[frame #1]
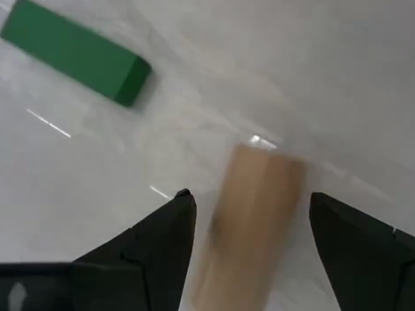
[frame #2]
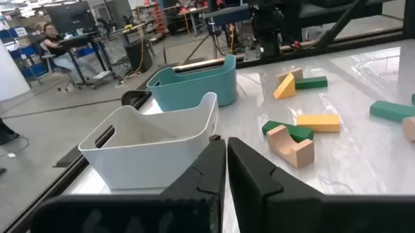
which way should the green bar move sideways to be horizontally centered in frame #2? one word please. Left
